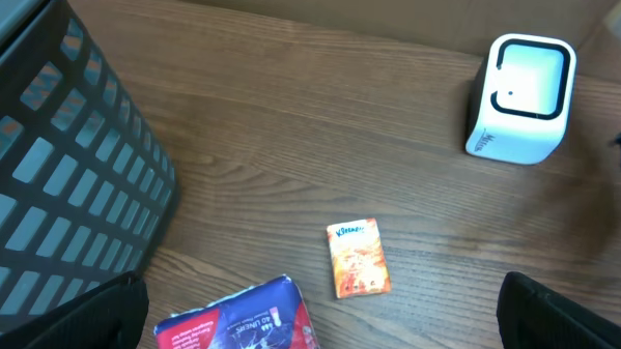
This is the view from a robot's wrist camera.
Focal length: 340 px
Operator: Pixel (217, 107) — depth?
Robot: The depth is 46.5 cm.
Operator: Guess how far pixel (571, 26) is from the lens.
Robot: I'd estimate 39.6 cm.
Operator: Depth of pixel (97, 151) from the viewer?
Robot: Roughly 24.3 cm from the viewpoint.
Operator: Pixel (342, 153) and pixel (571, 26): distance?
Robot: approx 31.6 cm
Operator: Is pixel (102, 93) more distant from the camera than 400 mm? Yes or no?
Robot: No
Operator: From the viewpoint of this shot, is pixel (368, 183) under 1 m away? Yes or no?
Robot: Yes
